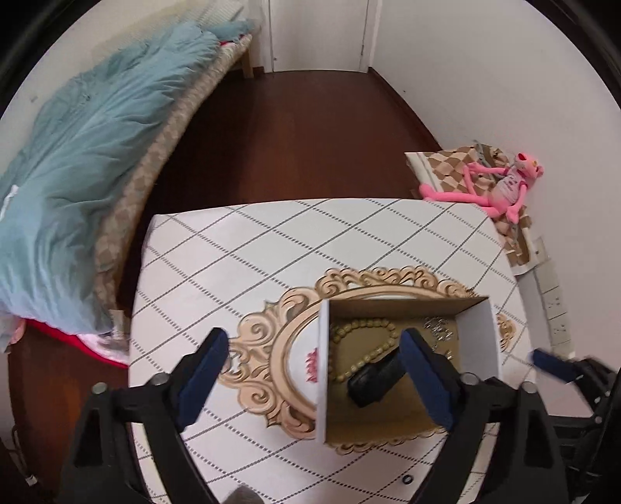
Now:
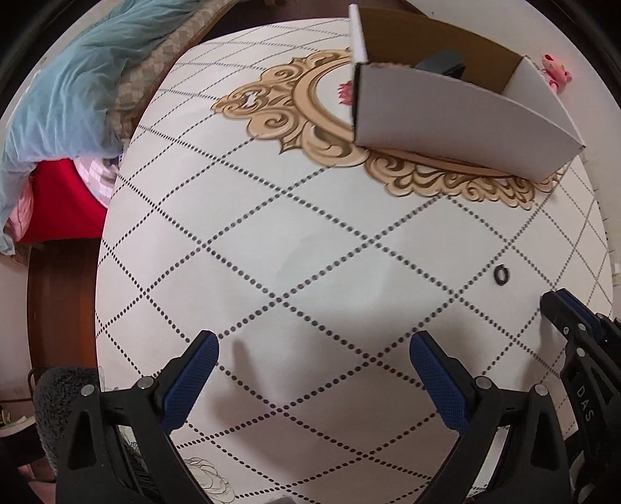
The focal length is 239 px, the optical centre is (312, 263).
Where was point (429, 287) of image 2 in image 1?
[357, 493]
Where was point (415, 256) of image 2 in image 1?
[350, 481]
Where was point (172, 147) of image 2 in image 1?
hidden
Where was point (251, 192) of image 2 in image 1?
[252, 451]
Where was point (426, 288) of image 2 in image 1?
[356, 493]
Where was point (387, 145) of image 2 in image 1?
[339, 425]
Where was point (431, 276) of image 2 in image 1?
[359, 488]
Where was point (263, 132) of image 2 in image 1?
[252, 406]
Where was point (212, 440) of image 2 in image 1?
out of view
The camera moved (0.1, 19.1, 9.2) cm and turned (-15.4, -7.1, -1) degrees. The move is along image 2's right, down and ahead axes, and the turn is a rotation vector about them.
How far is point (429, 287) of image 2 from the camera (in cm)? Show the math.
Match in image 1: (357, 493)
Lens distortion: too large to triangulate
Estimated depth ≈ 13.1 cm
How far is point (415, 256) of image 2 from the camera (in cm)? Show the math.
Match in image 1: (350, 481)
Lens distortion: too large to triangulate
Estimated depth ≈ 13.5 cm
